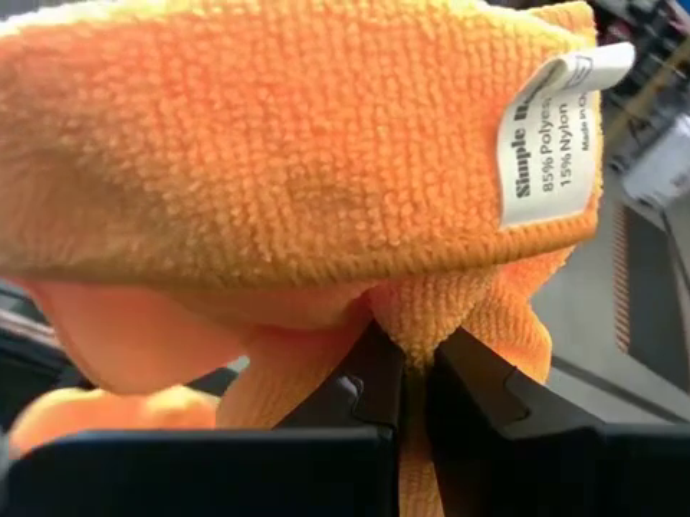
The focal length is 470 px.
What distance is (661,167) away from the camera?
3.146m

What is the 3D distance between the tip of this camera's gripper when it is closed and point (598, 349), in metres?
2.423

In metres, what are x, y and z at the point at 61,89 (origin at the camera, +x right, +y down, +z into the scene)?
(-0.046, -0.027, 0.078)

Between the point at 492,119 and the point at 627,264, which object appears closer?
the point at 492,119

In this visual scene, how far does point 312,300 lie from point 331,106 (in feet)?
0.120

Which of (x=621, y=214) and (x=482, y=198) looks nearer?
(x=482, y=198)

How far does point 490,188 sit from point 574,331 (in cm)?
239.2

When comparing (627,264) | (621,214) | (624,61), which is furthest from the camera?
(621,214)

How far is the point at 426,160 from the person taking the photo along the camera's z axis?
0.078m

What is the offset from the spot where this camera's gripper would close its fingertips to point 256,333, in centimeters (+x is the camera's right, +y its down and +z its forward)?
(-3.7, -0.1, 0.0)

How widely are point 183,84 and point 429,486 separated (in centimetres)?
8.7

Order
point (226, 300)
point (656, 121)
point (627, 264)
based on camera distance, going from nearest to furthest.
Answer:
point (226, 300) → point (627, 264) → point (656, 121)

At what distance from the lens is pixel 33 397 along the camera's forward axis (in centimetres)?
46.0

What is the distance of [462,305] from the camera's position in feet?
0.281

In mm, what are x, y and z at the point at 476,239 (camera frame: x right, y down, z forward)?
(23, -3, 80)

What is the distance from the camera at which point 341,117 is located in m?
0.077

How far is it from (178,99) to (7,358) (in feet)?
1.611

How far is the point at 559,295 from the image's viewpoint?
2314 mm

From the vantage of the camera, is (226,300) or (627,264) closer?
(226,300)

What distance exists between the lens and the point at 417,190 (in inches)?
3.09

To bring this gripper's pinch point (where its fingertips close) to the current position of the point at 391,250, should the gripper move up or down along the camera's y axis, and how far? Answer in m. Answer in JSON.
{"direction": "up", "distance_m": 0.019}

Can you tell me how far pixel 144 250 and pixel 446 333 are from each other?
0.057 metres

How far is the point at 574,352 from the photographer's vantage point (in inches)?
82.42

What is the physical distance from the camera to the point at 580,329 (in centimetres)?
220.6

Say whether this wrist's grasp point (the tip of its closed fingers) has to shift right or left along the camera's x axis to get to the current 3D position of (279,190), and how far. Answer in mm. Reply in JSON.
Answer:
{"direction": "left", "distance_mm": 28}

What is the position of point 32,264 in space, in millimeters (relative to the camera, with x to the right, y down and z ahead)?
(-57, 1, 89)

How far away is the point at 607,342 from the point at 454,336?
99.07 inches
